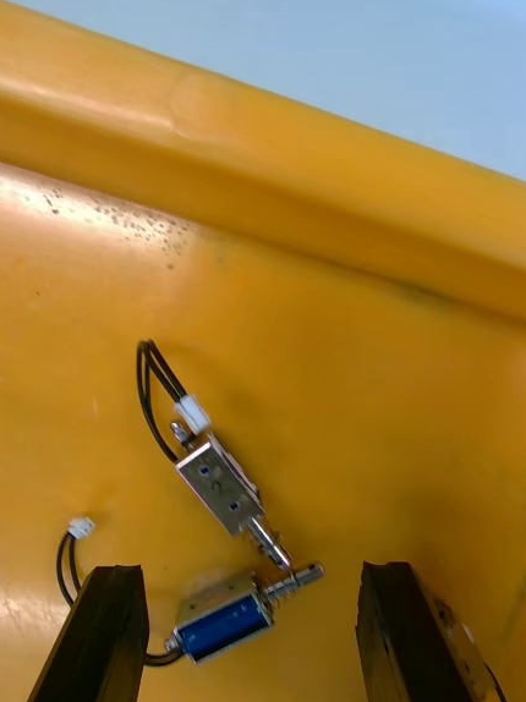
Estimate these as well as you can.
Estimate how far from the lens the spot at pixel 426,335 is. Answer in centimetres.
Approximately 16.3 cm.
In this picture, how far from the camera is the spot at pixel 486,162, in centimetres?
The spot at pixel 486,162 sits about 15.8 cm away.
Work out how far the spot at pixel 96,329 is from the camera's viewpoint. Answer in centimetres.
Roughly 15.3 cm from the viewpoint.
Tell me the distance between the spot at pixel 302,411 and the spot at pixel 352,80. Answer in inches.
It comes to 4.2 in.
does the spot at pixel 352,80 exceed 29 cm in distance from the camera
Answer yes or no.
no
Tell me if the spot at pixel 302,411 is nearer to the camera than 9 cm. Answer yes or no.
no
